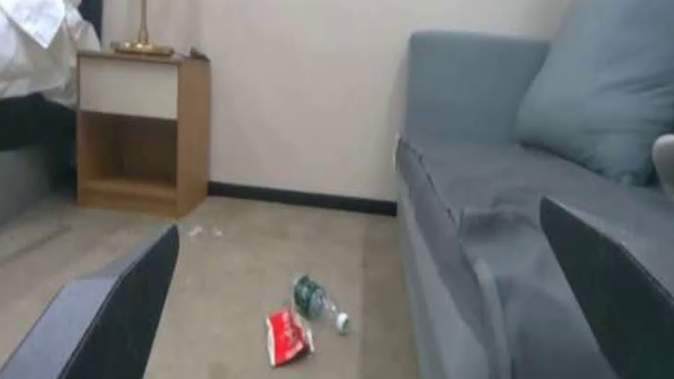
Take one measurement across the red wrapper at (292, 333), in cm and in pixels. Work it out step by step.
True span ≈ 9.2 cm
Edges: (267, 342), (307, 329)
Apparent span = sqrt((307 - 267)^2 + (342 - 329)^2) = 42 px
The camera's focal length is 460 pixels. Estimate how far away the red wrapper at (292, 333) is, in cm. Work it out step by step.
Distance = focal length * true span / apparent span = 460 * 9.2 / 42 = 100.8 cm
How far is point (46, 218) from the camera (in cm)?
154.4
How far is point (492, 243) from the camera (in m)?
0.497
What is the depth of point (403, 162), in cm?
122.4
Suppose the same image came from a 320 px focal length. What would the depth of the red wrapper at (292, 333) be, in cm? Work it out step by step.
Distance = focal length * true span / apparent span = 320 * 9.2 / 42 = 70.1 cm
